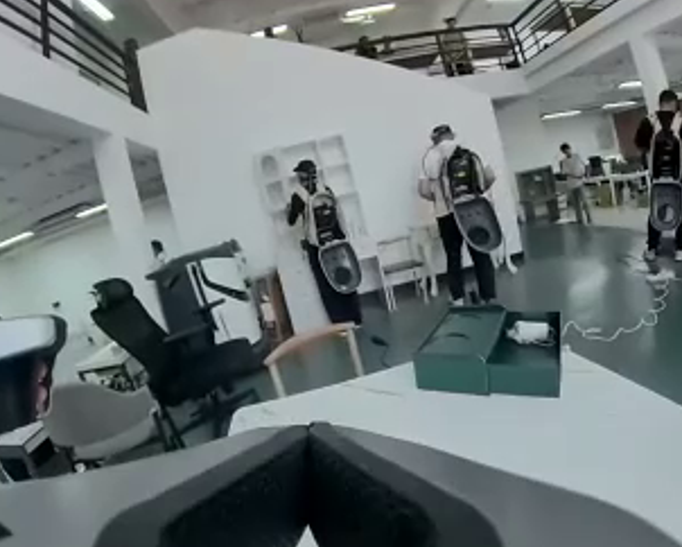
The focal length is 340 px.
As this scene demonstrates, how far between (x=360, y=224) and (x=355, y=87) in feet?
4.918

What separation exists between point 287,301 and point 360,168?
5.141 feet

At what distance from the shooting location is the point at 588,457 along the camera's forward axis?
0.367 m

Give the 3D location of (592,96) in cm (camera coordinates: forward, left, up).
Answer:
(562.0, -513.8, 348.3)

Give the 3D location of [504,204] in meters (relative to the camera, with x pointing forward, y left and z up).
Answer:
(3.797, -1.928, 0.792)

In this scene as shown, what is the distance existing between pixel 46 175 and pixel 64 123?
5.029ft

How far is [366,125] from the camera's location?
11.296ft

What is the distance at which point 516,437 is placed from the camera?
44.8cm

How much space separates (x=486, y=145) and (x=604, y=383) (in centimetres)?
382.3

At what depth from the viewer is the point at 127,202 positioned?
2.623 metres

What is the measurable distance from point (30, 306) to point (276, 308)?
222.59 inches

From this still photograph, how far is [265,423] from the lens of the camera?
640 mm

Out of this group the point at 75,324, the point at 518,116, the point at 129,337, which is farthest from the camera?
the point at 518,116

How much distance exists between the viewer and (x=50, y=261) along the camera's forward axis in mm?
5080

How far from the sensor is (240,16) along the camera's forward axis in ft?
19.894

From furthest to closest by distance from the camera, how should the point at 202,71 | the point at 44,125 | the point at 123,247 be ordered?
1. the point at 202,71
2. the point at 123,247
3. the point at 44,125

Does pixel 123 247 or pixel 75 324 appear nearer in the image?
pixel 123 247

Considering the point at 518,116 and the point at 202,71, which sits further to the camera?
the point at 518,116

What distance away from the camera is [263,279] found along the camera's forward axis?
10.353ft

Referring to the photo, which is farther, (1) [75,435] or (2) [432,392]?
(1) [75,435]

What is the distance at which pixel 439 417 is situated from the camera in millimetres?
546

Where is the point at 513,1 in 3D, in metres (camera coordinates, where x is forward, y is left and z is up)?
(6.690, -4.446, 6.681)

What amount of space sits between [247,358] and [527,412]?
1686 mm
